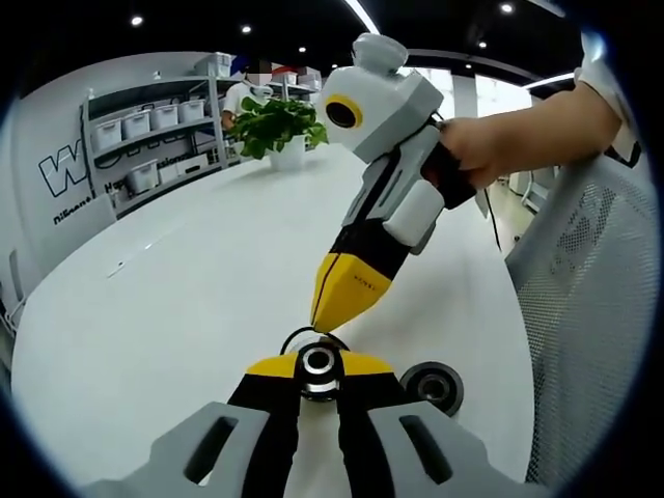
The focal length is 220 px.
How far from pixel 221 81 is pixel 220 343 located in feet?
9.478

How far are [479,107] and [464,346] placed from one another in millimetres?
6014

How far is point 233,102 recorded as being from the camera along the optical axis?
120.7 centimetres

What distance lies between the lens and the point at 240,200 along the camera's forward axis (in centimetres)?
48.9

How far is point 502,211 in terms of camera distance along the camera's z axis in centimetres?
236.5

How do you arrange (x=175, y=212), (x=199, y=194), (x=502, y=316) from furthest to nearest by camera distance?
1. (x=199, y=194)
2. (x=175, y=212)
3. (x=502, y=316)

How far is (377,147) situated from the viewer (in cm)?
13.8

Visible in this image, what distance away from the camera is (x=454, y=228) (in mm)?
292

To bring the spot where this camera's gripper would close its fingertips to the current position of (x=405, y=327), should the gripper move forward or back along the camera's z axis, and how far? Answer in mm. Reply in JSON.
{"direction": "forward", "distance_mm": 44}

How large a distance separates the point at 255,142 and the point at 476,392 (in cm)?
82.7

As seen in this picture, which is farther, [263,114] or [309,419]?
[263,114]

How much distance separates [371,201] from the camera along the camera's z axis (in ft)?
0.470

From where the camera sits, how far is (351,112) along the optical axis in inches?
4.62

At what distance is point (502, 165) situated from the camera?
0.402 ft

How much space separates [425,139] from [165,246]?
415 millimetres

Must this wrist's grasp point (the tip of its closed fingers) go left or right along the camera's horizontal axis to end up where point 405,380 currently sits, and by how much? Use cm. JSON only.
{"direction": "right", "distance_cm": 4.1}

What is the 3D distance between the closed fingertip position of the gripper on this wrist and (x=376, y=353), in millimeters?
43

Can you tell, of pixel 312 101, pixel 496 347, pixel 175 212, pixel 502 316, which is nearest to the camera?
pixel 496 347

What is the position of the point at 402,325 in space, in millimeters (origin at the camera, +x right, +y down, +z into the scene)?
(58, 57, 161)

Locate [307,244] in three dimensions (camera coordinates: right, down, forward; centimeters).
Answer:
(-2.7, -1.2, 28.1)

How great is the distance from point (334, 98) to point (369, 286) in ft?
0.382

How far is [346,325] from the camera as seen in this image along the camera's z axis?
16.7cm

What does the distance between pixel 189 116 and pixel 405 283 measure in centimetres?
242.5

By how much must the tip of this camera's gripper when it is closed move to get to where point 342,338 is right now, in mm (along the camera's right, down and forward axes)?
(7, 5, 41)

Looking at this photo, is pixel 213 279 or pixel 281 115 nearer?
pixel 213 279

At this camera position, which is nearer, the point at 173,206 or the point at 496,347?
the point at 496,347

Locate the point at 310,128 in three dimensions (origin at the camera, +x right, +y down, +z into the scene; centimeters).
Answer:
(-6.0, -42.4, 65.3)
